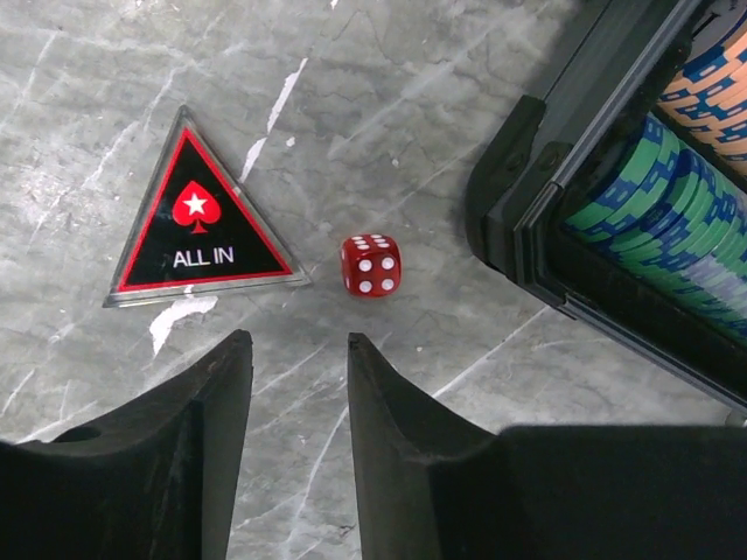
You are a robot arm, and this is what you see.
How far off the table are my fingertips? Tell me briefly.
To bring its tips level with the table, the hand must descend 39 mm.
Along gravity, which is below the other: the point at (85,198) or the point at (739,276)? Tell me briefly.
Of the point at (85,198) and the point at (739,276), the point at (85,198) is lower.
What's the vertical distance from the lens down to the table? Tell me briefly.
The lens's height over the table is 169 mm.
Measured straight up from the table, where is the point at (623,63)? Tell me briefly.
Measured up from the table, the point at (623,63) is at 45 mm.
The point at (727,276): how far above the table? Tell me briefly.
Relative to the table, the height of the point at (727,276) is 46 mm.
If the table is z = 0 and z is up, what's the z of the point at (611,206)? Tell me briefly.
Measured up from the table, the point at (611,206) is at 46 mm.
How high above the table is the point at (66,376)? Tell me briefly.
The point at (66,376) is 0 mm above the table.
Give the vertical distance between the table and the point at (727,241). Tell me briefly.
Measured up from the table, the point at (727,241) is at 47 mm.
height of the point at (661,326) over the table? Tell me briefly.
Relative to the table, the height of the point at (661,326) is 38 mm.
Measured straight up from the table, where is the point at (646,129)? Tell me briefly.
Measured up from the table, the point at (646,129) is at 44 mm.
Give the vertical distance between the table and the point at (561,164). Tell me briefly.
Measured up from the table, the point at (561,164) is at 49 mm.
